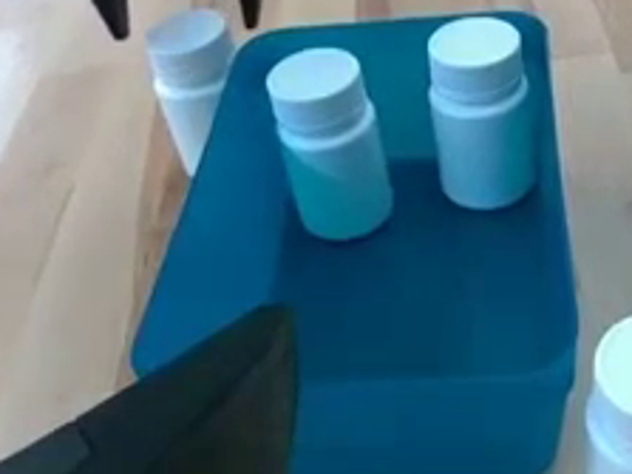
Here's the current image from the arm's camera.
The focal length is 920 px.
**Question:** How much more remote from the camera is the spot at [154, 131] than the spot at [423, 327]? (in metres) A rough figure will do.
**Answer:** roughly 0.12 m

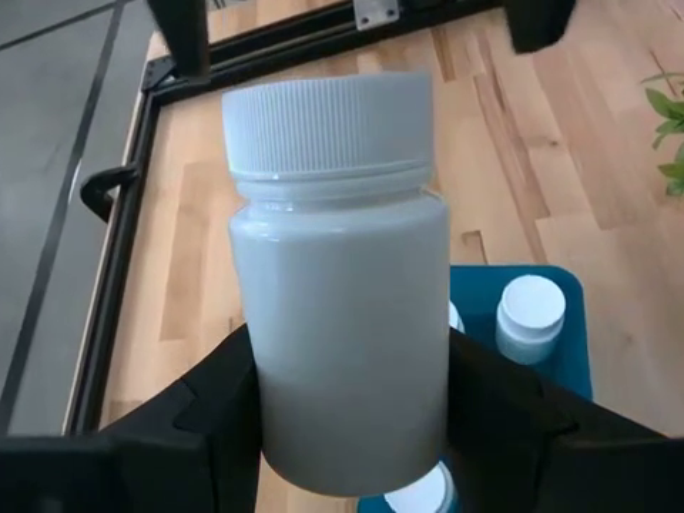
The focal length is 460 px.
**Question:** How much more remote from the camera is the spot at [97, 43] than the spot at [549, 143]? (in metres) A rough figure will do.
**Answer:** roughly 2.22 m

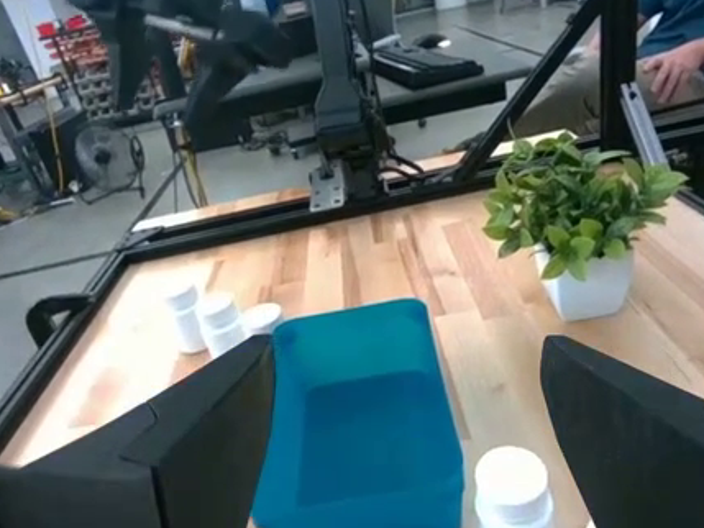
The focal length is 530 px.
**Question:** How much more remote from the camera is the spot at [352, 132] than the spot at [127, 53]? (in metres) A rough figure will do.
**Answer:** roughly 0.24 m

